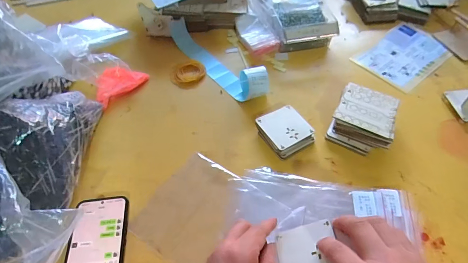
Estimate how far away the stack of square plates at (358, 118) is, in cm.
51.7
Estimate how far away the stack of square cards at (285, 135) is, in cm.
51.4
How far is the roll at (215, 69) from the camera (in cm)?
61.7
